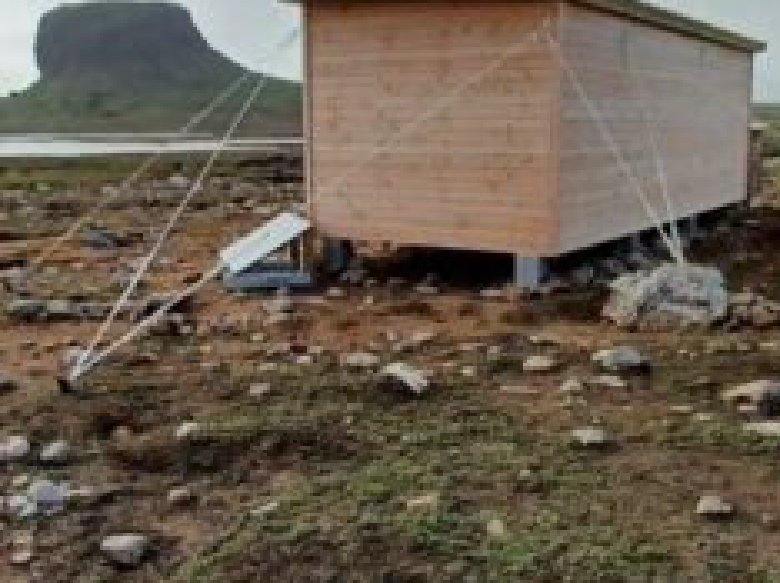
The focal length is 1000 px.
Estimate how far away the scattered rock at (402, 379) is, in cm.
689.3
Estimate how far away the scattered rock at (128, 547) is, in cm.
445.7
